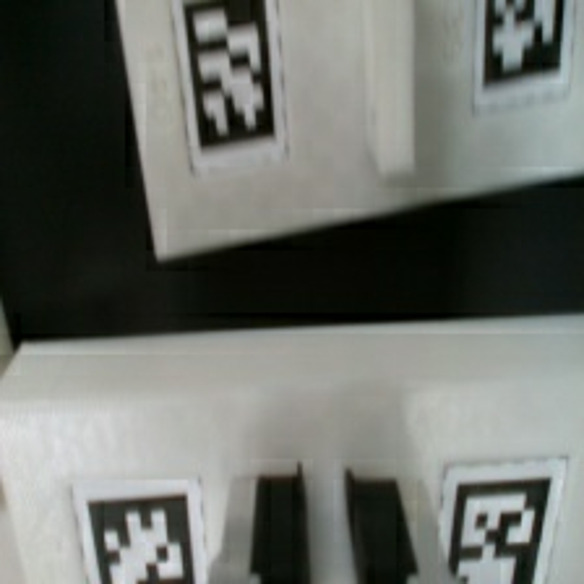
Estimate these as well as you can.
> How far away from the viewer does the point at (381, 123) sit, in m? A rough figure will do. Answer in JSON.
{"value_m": 0.09}
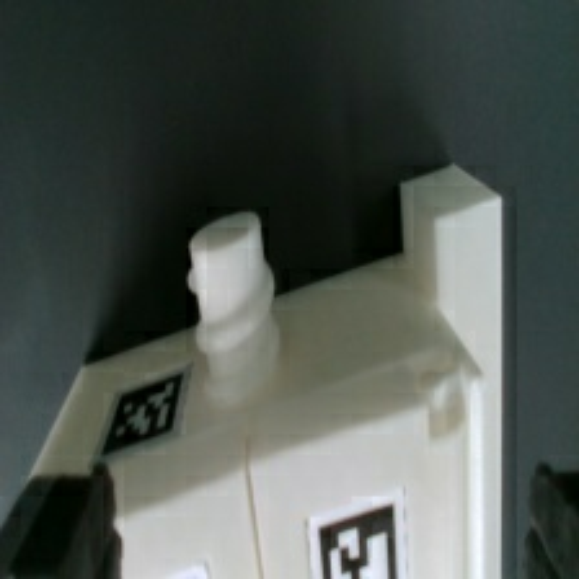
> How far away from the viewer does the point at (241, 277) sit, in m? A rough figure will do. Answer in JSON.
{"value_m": 0.11}
